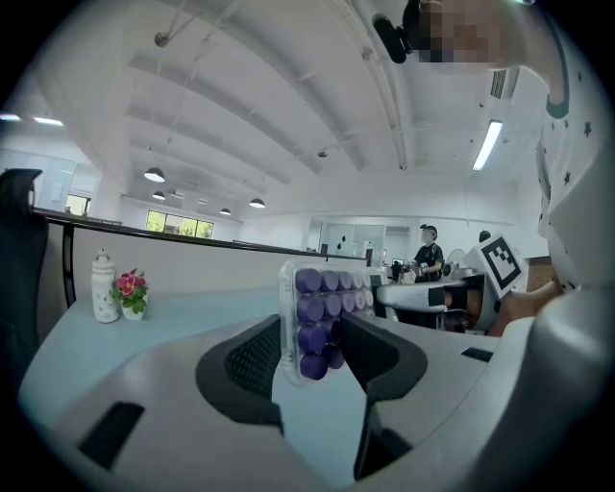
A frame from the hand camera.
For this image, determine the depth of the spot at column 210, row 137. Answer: about 288.8 centimetres
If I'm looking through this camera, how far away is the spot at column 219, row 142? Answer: about 310.2 centimetres
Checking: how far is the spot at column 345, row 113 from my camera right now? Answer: about 211.2 centimetres
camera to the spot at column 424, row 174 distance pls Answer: about 278.0 centimetres
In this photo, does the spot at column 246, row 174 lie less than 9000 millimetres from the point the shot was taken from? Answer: yes
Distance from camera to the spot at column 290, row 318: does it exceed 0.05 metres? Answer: yes
